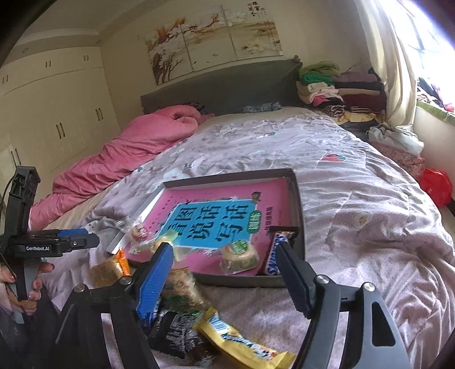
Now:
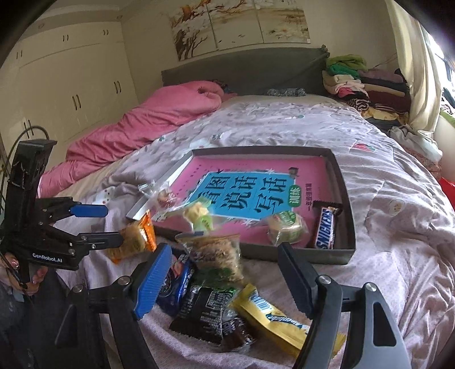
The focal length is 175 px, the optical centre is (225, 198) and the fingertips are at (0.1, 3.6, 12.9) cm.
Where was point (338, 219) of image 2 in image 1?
[294, 242]
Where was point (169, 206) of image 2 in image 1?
[141, 240]
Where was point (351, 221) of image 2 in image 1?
[303, 244]
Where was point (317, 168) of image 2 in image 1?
[280, 190]
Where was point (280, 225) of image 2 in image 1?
[231, 255]
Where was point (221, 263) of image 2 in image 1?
[179, 291]
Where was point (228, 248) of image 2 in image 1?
[183, 279]
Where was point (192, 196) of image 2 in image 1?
[163, 229]
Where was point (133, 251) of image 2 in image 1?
[113, 281]
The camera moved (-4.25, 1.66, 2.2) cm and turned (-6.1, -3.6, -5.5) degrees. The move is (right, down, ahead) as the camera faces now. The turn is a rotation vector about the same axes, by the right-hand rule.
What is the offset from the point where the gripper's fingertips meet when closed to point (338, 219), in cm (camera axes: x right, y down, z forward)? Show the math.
Same point in image 1: (294, 242)
Lens distortion: too large to triangulate
Depth by eye ~ 18.0 cm
Right of the camera ~ 13.9 cm
Down from the camera ~ 2.5 cm
Offset = (right, down, depth) - fingertips = (13.9, 2.5, 18.0) - (0.1, 3.6, 12.9) = (13.8, -1.1, 5.1) cm
Between the fingers? no
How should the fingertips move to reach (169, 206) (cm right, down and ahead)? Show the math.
Same point in image 1: (141, 240)
Lens distortion: too large to triangulate
Depth by eye ~ 26.2 cm
Right of the camera ~ -8.7 cm
Down from the camera ~ 1.2 cm
Offset = (right, down, depth) - fingertips = (-8.7, 1.2, 26.2) - (0.1, 3.6, 12.9) = (-8.8, -2.4, 13.3) cm
Between the fingers? no
